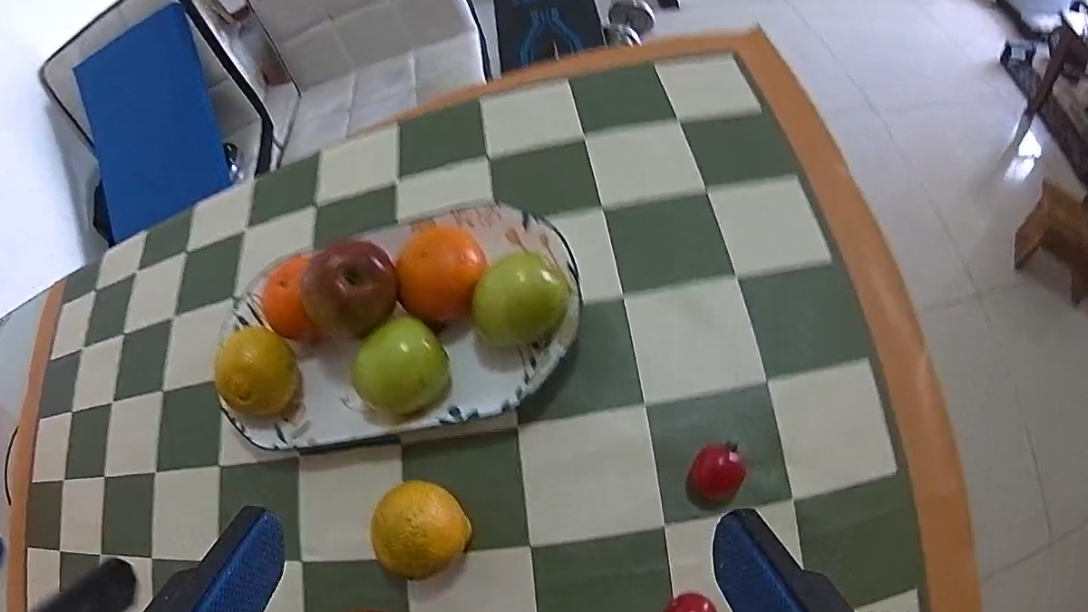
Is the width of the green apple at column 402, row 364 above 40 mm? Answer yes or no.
Yes

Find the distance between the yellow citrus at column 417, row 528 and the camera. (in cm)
Approx. 28.5 cm

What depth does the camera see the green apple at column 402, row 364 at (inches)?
Approx. 12.7 in

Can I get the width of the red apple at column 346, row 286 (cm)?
Approx. 6.0 cm

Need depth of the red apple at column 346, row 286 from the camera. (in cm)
Approx. 32.2 cm

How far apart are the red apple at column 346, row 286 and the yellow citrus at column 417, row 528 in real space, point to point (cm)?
Approx. 14.5 cm

